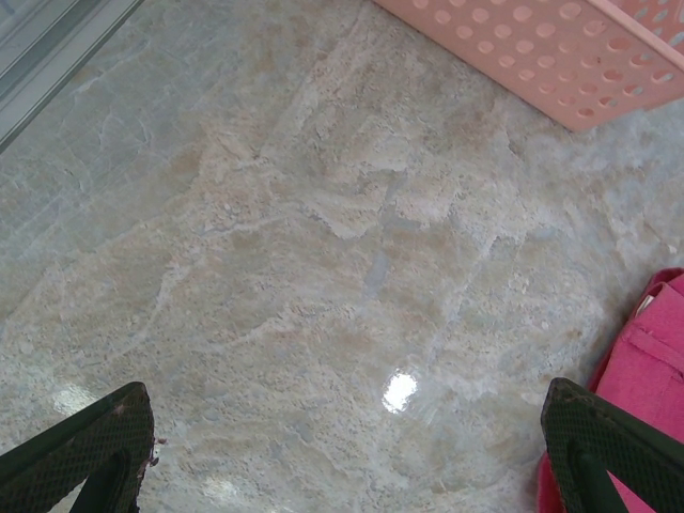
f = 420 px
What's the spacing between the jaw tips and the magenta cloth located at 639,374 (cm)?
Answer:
23.5
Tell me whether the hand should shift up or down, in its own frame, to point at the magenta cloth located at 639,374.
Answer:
down
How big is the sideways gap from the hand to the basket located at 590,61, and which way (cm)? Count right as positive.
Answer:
12.6
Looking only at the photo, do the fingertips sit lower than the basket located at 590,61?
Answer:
yes
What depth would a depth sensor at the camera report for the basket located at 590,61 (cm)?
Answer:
21.4
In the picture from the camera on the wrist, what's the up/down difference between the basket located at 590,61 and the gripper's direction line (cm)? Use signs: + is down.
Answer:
-6.8
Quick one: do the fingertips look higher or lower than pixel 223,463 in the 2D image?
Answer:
higher
